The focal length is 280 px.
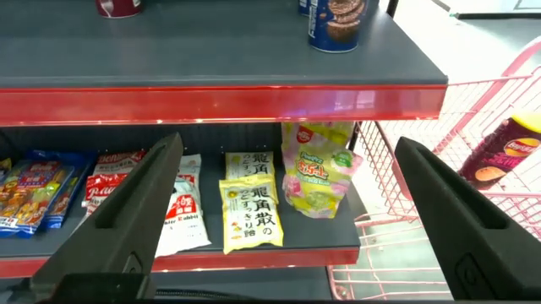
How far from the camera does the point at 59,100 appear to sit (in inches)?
11.21

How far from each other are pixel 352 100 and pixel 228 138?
1.552ft

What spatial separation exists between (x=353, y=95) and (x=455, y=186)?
0.215 meters

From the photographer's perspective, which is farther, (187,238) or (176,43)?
(187,238)

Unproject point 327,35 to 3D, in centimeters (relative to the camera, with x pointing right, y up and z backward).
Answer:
(7.1, 14.7, -33.4)

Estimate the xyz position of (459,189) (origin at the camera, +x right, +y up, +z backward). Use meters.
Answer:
(0.066, -0.011, -0.096)

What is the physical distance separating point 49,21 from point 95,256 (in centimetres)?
51.2

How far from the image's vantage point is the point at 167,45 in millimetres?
357

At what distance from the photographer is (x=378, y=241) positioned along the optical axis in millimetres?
1078

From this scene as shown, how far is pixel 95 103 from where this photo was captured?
0.287 meters

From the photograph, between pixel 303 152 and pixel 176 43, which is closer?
pixel 176 43

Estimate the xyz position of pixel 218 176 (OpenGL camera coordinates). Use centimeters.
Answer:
(-13.1, -5.0, -71.9)

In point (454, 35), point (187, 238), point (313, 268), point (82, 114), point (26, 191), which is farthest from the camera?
point (454, 35)

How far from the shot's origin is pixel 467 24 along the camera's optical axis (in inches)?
113.11

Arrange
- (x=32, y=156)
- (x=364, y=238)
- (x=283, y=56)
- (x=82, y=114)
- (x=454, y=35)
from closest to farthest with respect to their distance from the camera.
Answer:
(x=82, y=114) → (x=283, y=56) → (x=32, y=156) → (x=364, y=238) → (x=454, y=35)

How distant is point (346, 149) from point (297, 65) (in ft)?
0.928

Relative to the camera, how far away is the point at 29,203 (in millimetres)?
619

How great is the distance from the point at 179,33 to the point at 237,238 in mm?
401

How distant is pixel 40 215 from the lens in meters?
0.601

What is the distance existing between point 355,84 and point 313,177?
1.028ft

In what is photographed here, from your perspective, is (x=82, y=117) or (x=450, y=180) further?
(x=82, y=117)

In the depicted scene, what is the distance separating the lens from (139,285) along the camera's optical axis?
0.063 m

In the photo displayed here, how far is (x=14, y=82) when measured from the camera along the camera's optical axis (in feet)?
0.933
